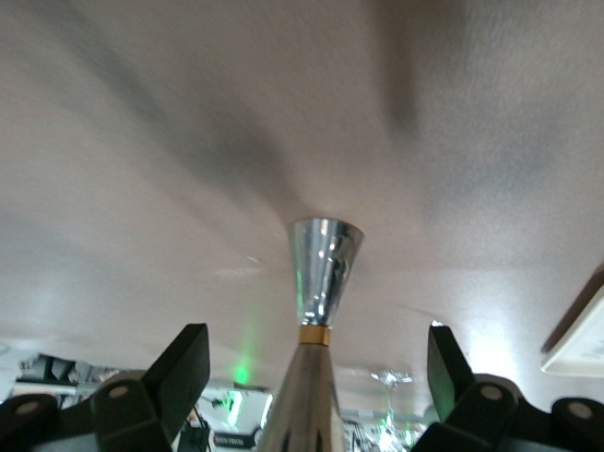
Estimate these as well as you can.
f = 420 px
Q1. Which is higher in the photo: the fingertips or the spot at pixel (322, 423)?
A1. the fingertips

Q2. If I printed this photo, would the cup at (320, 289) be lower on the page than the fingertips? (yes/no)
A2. no

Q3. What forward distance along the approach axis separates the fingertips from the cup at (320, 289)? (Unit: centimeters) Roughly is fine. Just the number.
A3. 4

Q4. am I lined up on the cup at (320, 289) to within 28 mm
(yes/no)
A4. yes

